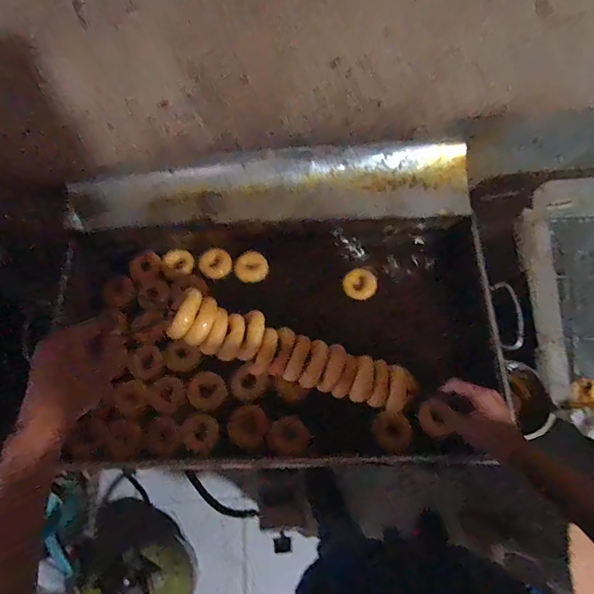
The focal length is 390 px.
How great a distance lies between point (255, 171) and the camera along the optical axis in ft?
2.677

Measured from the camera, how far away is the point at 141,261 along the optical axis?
0.898 meters

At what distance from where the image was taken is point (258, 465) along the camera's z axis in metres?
0.761

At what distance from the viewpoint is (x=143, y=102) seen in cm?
66.4

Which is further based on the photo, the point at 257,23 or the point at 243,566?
the point at 243,566

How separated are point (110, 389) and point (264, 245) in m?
0.459

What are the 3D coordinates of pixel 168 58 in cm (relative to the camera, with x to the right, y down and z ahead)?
(-19.6, -36.5, 60.3)

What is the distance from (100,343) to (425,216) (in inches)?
28.71

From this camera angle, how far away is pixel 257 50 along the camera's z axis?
1.946 ft

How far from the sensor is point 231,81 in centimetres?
64.5

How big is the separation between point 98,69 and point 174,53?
11.8 centimetres

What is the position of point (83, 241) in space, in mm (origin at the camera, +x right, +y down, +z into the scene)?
(-449, -116, 829)

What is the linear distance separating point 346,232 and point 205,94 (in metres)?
0.400

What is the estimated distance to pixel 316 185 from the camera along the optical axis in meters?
0.836

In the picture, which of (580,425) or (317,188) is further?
(317,188)

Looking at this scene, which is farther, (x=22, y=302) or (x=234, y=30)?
(x=22, y=302)

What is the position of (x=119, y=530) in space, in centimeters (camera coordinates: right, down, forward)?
(-55.8, 73.7, 124.3)

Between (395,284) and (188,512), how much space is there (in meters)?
1.079

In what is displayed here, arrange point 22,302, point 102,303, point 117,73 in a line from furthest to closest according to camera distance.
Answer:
1. point 102,303
2. point 22,302
3. point 117,73

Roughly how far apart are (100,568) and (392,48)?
147.8 cm

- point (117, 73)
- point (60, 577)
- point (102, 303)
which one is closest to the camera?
point (117, 73)

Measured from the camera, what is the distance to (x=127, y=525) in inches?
50.11

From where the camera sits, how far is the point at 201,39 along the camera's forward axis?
57.7 centimetres
